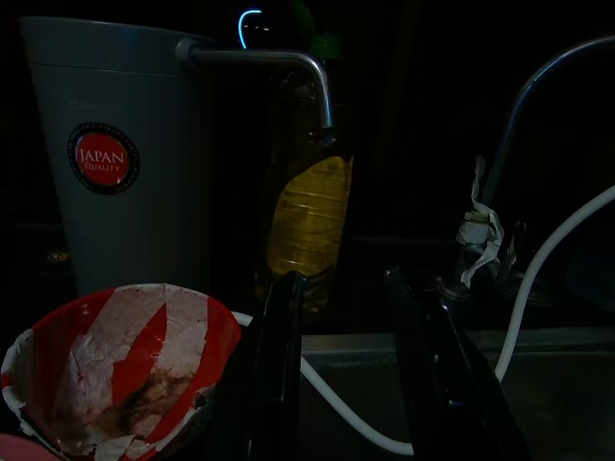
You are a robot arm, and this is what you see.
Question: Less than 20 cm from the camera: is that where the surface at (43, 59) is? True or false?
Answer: False.

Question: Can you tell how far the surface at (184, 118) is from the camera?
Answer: 28.2 cm.

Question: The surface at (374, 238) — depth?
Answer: 49.7 cm.

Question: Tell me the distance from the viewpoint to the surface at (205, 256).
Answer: 36.1 cm.

